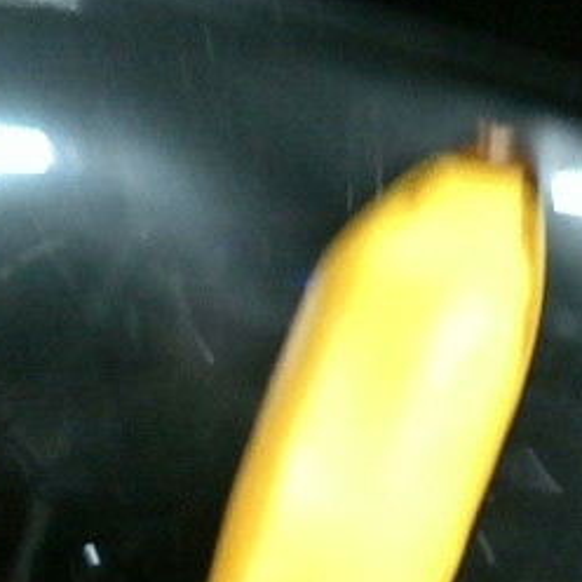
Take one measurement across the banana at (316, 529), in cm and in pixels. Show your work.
Physical size ≈ 3.6 cm
Edge pixels: (224, 514), (464, 555)
Apparent size = √((464 − 224)² + (555 − 514)²) = 243 px
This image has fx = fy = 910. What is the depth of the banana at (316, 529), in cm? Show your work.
Depth = focal length × physical size / apparent size = 910 × 3.6 / 243 = 13.5 cm
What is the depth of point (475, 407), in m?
0.125
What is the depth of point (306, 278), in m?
0.160
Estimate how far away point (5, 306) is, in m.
0.161
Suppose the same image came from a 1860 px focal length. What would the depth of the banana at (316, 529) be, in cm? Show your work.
Depth = focal length × physical size / apparent size = 1860 × 3.6 / 243 = 27.6 cm
